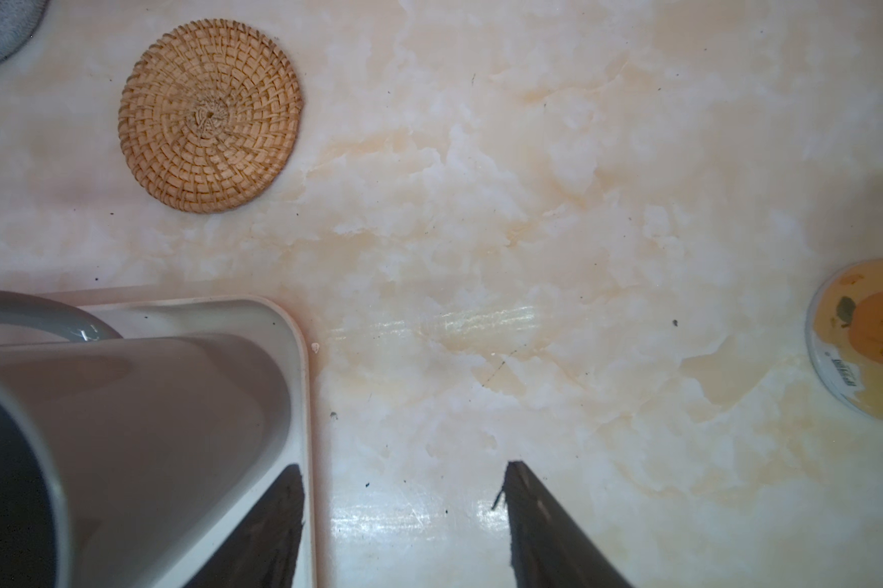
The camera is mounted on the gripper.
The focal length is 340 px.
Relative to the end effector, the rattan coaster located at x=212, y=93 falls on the left.
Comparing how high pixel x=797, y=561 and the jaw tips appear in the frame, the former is lower.
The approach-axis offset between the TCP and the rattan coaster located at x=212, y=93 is 0.162 meters.
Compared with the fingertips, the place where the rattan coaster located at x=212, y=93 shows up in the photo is higher.
